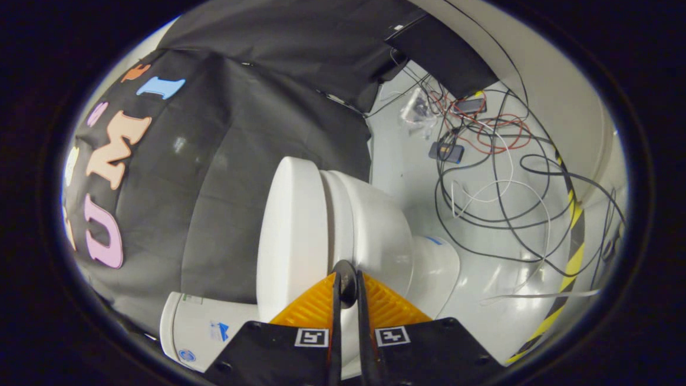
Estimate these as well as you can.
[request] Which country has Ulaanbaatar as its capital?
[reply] Mongolia
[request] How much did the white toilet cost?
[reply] Can't tell from the photo
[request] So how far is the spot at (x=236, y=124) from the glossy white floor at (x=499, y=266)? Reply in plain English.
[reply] The distance is about 106.9 cm.
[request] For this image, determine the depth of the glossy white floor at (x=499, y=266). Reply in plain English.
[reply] Roughly 27.6 cm.
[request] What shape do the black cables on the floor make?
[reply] They curve into loose, rounded loops.
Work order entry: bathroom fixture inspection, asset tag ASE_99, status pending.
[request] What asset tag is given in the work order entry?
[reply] ASE_99
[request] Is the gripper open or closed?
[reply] The gripper appears closed, with its fingertips together.
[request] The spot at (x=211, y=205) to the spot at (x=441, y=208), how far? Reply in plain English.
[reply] ~78.7 cm
